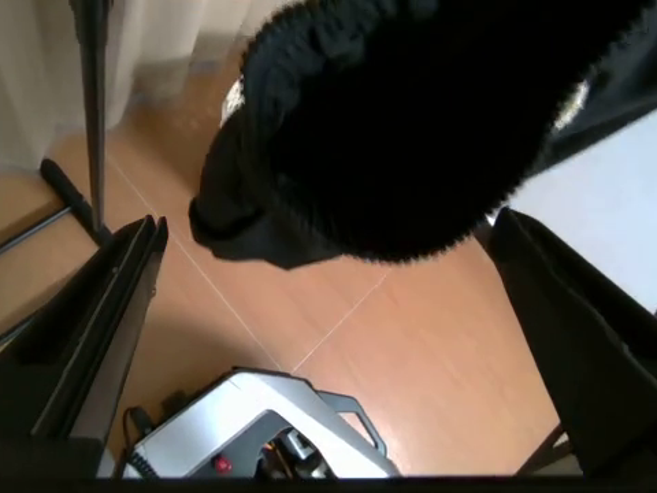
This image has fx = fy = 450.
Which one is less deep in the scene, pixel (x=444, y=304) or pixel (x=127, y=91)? pixel (x=127, y=91)
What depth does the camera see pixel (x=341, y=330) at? approx. 1.31 m
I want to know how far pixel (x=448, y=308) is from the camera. approx. 1.50 m
